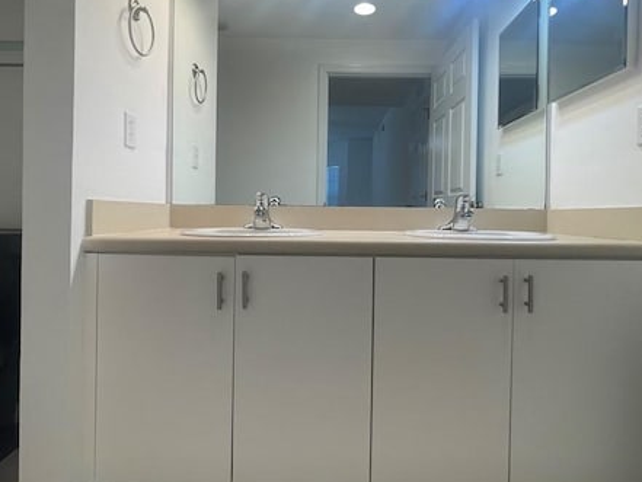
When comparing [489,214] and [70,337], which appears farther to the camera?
[489,214]

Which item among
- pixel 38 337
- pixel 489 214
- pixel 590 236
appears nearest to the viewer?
pixel 38 337

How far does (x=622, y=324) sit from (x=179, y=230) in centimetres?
142

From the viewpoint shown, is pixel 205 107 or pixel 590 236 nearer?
pixel 590 236

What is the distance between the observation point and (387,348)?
1192 millimetres

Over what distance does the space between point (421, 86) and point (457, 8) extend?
345mm

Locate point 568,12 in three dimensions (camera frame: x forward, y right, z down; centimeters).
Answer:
(150, 90, -83)

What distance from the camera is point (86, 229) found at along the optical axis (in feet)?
3.89

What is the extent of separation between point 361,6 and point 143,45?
86cm

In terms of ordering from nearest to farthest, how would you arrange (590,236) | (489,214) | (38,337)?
(38,337) < (590,236) < (489,214)

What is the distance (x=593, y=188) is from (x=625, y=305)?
0.46 meters

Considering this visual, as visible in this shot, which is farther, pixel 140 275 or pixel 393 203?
pixel 393 203

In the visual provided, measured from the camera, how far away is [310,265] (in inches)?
46.7

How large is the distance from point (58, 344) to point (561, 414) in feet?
4.39

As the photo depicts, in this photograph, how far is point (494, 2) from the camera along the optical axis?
1.68m

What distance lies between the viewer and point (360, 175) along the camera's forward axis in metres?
1.74

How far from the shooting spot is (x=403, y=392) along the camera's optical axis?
3.93ft

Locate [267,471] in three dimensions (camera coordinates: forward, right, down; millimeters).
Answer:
(1226, -147, 623)

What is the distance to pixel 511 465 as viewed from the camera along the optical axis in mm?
1205

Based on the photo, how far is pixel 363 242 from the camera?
118 cm

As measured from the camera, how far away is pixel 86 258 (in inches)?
46.4

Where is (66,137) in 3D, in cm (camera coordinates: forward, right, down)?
(109, -65, -27)

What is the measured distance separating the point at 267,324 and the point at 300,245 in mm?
233
